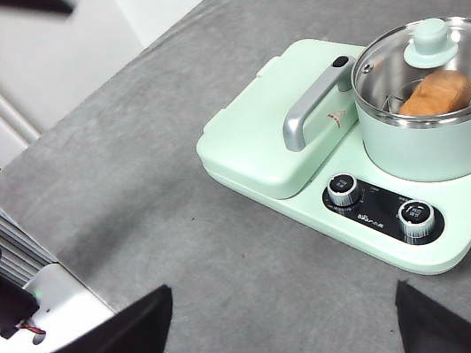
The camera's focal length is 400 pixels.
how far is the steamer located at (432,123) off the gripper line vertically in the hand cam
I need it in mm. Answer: 7 millimetres up
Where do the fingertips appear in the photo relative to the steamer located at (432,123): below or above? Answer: below
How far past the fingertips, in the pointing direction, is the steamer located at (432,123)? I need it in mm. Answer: 259 millimetres
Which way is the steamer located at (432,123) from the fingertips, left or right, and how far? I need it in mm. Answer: 135 millimetres right
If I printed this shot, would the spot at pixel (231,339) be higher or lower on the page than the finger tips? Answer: lower
